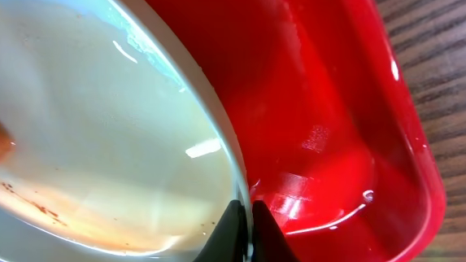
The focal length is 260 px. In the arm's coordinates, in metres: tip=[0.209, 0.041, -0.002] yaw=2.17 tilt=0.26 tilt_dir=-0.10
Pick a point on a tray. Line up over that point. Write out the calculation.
Tray: pixel (330, 116)
Where the gripper would land: (250, 195)
Gap right in the picture ≈ 0.023 m
Gap up in the picture ≈ 0.039 m
Picture right, in the arm's axes = (cos(yaw), sin(yaw)) = (cos(2.17), sin(2.17)) = (-0.564, 0.826)
Picture up, in the arm's axes = (-sin(yaw), cos(yaw)) = (-0.826, -0.564)
Move = gap right × picture right + gap up × picture up = 0.023 × (-0.564, 0.826) + 0.039 × (-0.826, -0.564) = (-0.045, -0.003) m
New position = tip + move = (0.209, 0.041) + (-0.045, -0.003) = (0.164, 0.038) m
Length of the move = √((-0.045)² + (-0.003)²) = 0.045 m
Lined up already (within 0.02 m)? 0.045 ≥ 0.02, so no
